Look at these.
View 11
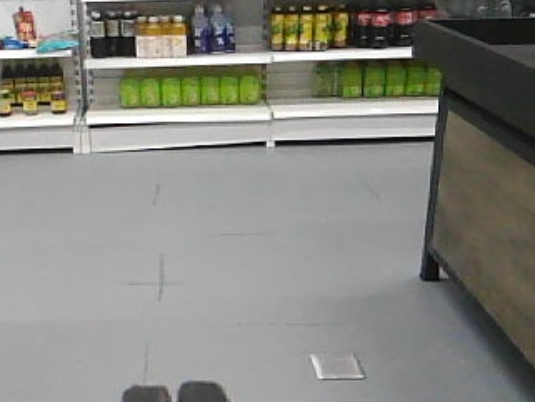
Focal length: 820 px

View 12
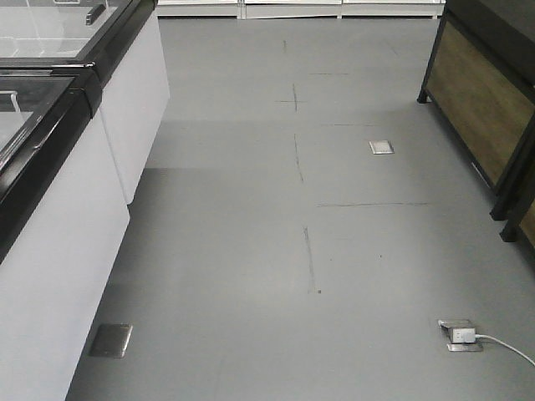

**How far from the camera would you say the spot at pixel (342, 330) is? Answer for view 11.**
2.24 metres

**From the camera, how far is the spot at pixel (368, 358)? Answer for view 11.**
2.10 metres

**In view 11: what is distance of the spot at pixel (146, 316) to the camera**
2.29 metres

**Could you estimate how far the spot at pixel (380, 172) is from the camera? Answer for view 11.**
3.64 metres

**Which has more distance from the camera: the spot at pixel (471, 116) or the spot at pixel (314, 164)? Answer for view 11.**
The spot at pixel (314, 164)

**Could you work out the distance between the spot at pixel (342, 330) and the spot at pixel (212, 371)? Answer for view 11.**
0.41 metres

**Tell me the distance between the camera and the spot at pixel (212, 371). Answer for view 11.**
2.01 metres

